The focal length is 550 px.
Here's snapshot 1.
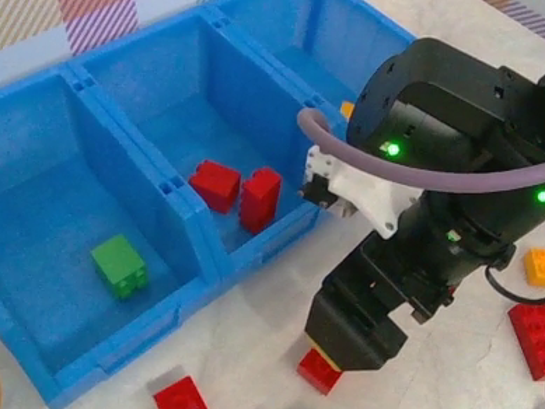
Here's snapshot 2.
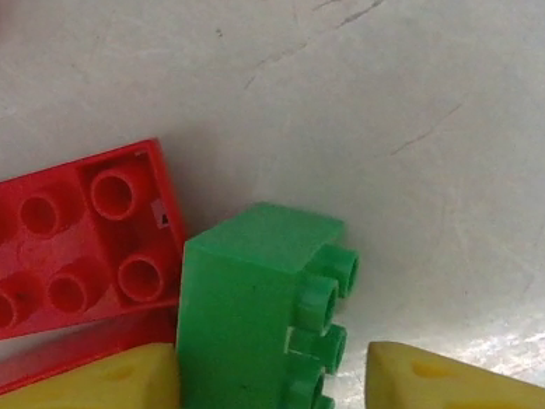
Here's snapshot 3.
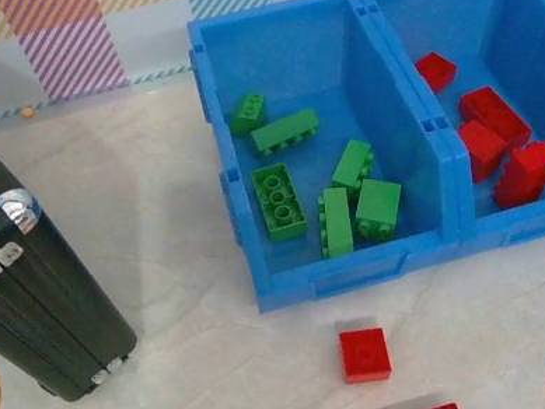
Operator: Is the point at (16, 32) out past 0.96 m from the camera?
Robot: no
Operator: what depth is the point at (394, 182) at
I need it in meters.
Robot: 0.472 m or so.
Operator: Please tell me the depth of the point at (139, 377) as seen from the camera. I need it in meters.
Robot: About 0.420 m.
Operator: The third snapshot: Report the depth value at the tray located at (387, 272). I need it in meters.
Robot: Roughly 0.419 m from the viewpoint.
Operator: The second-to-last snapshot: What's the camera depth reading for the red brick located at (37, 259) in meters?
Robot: The depth is 0.111 m.
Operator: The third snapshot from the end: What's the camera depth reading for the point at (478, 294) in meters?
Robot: That's 0.526 m.
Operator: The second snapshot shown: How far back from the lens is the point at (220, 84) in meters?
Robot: About 0.113 m.
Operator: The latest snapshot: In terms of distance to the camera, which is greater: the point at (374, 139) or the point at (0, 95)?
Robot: The point at (0, 95) is further.
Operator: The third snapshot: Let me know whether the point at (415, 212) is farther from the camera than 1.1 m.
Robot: no
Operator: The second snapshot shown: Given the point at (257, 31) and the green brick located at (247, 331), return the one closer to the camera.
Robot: The green brick located at (247, 331).
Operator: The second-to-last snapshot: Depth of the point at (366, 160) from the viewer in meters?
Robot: Maybe 0.112 m.
